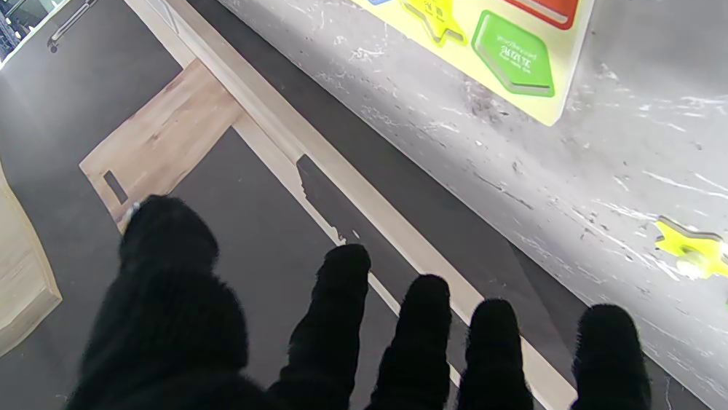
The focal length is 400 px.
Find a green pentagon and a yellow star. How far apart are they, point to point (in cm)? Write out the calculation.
Green pentagon: pixel (514, 53), depth: about 18.0 cm
Yellow star: pixel (694, 247), depth: about 18.9 cm
Difference across the image: about 12.7 cm
Depth difference = 18.9 - 18.0 = 0.9 cm
Straight-line distance = sqrt(difference across the image^2 + depth difference^2) = sqrt(12.7^2 + 0.9^2) = 12.7 cm
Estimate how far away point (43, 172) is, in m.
0.646
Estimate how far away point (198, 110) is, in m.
0.614
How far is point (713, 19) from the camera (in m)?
0.108
